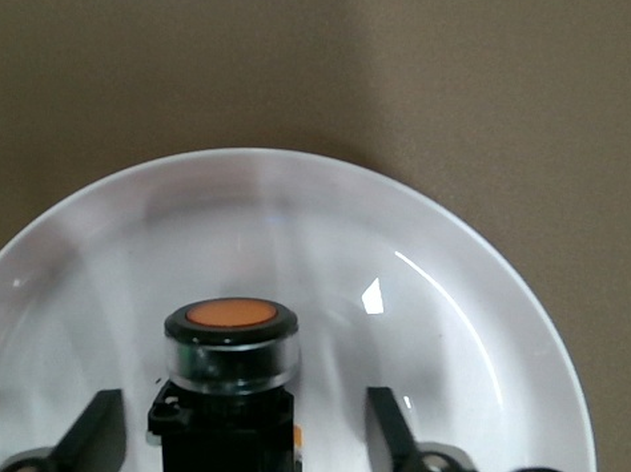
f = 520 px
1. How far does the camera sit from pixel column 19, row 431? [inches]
5.9 inches
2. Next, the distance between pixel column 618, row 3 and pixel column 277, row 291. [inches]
5.0 inches
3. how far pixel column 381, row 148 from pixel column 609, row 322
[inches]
3.4 inches
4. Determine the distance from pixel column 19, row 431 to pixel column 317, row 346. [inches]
3.7 inches
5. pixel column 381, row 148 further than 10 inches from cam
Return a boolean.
False
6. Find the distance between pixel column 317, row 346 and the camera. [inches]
6.0 inches
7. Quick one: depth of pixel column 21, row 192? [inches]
5.8 inches
